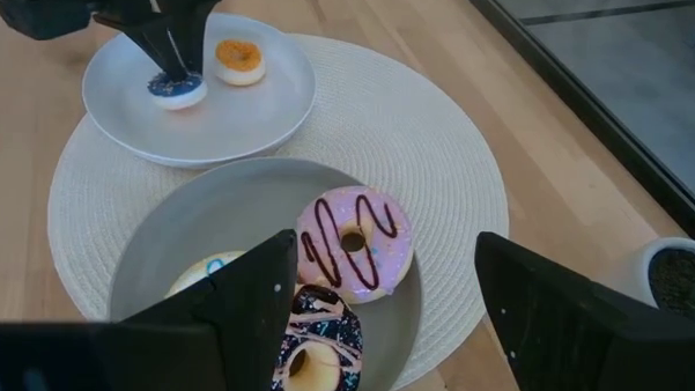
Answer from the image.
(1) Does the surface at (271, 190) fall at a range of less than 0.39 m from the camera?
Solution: Yes.
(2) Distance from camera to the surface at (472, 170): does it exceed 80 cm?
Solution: No.
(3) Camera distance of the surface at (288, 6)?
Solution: 0.46 m.
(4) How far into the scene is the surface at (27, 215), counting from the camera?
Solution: 0.27 m.
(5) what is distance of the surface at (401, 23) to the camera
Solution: 0.47 m.
